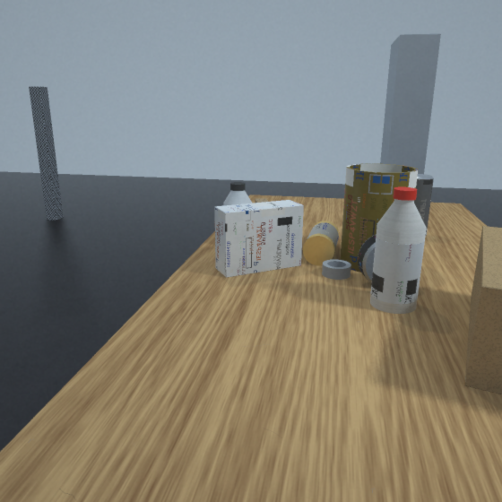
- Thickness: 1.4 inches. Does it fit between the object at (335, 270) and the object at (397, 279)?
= yes
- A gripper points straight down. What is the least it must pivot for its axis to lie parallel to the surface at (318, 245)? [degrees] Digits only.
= 0
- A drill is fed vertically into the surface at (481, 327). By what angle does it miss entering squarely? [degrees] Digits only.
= 90
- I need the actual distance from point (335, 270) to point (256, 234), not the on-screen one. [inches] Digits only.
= 5.7
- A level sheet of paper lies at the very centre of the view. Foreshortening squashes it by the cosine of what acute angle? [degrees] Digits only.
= 72
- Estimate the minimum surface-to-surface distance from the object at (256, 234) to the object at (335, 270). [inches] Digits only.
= 1.8
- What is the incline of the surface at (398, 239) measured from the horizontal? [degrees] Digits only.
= 90
